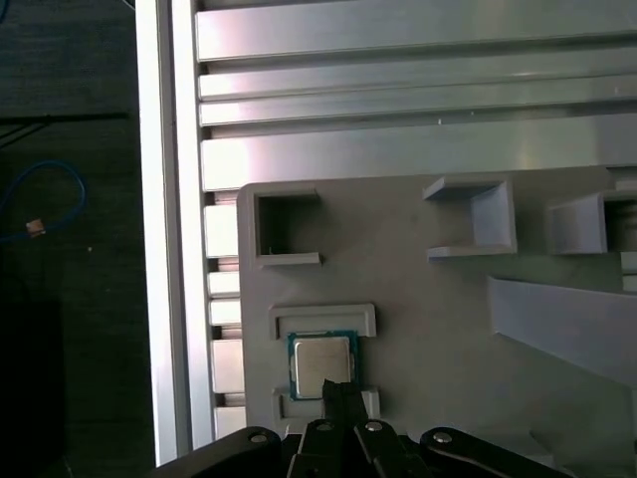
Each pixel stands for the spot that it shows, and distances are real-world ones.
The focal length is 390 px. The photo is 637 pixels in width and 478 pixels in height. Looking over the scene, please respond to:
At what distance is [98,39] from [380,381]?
1302mm

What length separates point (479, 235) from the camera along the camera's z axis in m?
0.217

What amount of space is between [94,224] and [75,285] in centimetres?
17.8

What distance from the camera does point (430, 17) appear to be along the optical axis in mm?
235

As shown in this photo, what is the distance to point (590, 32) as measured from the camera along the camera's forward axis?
0.761 ft

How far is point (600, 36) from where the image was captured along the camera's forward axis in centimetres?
23.3

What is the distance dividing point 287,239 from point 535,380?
0.162m

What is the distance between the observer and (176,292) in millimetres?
235

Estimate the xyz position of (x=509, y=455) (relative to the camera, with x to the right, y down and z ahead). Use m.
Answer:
(0.047, 0.052, 0.096)

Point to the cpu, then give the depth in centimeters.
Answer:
[323,363], 21.0 centimeters

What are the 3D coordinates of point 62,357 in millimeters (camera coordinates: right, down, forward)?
(-716, 315, 1086)

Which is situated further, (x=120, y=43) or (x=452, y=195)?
(x=120, y=43)

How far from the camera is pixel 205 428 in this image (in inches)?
9.10

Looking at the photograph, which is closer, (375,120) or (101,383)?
(375,120)

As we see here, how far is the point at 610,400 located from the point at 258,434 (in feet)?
0.713

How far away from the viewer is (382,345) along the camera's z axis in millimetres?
223

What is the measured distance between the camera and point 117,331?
108.4 cm
